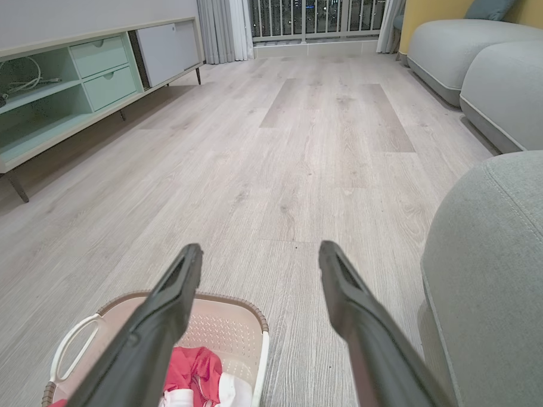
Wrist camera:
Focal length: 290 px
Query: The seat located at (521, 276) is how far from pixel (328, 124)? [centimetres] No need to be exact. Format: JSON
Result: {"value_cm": 139}
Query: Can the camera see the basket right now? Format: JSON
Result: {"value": true}
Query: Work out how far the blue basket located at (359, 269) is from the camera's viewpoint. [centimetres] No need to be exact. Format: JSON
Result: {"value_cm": null}
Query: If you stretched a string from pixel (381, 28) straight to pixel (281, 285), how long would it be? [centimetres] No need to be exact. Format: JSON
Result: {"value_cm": 379}
